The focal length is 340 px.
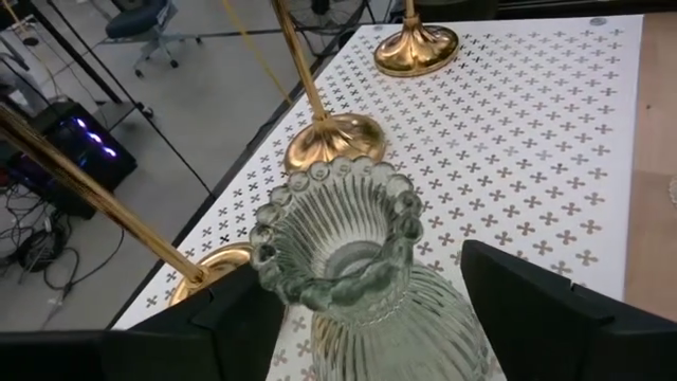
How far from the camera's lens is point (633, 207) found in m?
0.284

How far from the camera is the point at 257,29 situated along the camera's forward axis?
2.988 meters

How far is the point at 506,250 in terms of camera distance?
151 mm

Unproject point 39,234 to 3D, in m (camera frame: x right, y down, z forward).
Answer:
(-1.708, 0.229, 1.917)

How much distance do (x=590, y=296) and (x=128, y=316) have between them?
0.681 ft

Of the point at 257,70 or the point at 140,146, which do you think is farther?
the point at 257,70

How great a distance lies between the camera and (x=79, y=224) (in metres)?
1.939

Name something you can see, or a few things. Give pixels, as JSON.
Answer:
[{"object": "green ribbed glass holder", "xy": [354, 264]}]

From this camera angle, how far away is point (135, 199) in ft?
6.375

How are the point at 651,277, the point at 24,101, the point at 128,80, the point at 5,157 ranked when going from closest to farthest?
the point at 651,277 < the point at 5,157 < the point at 24,101 < the point at 128,80

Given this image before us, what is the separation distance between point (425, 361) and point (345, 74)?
0.236 m

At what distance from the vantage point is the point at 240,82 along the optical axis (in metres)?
2.509

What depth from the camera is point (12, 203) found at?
6.599 feet

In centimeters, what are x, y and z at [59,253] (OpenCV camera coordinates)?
(-152.1, 32.1, 182.8)

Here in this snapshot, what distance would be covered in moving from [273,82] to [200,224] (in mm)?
2337

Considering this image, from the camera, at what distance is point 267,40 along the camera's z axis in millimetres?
2841

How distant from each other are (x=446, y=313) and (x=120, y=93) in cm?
331.9

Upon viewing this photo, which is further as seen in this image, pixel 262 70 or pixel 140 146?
pixel 262 70
